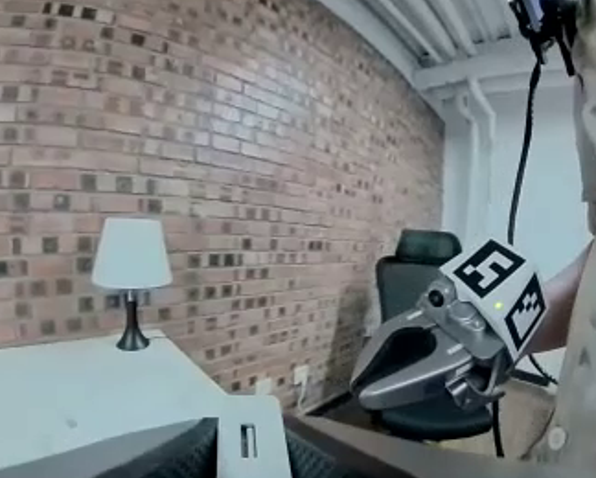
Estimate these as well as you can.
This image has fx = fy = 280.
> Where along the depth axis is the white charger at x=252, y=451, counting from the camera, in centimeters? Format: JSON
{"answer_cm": 8.0}
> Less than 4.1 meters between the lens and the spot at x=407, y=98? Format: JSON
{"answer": true}
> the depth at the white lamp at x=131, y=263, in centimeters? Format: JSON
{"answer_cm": 59.0}
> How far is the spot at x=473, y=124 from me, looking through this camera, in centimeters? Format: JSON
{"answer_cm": 230.7}
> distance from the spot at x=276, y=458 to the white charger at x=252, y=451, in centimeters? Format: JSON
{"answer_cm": 0.9}
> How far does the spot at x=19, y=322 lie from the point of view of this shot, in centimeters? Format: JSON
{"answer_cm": 48.8}
